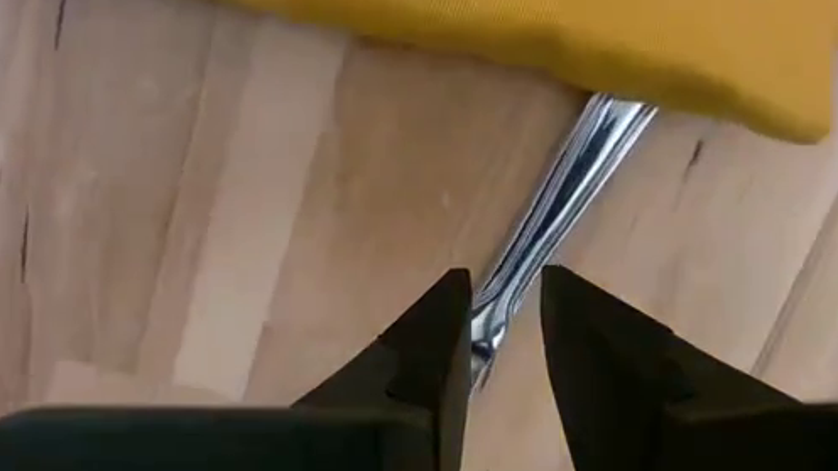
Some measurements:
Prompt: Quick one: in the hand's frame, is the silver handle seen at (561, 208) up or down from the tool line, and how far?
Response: Up by 0.2 inches

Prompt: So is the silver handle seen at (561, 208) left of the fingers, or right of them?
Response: Right

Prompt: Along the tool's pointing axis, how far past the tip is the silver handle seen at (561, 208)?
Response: Around 1.3 inches

